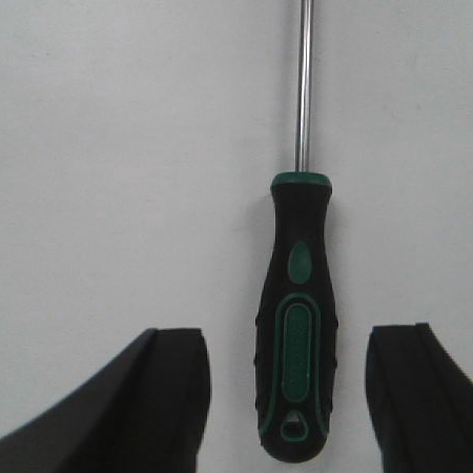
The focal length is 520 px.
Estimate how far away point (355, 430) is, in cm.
22.5
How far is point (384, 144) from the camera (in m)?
0.24
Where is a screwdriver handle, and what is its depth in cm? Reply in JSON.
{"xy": [294, 360], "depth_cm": 19.1}
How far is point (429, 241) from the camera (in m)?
0.23
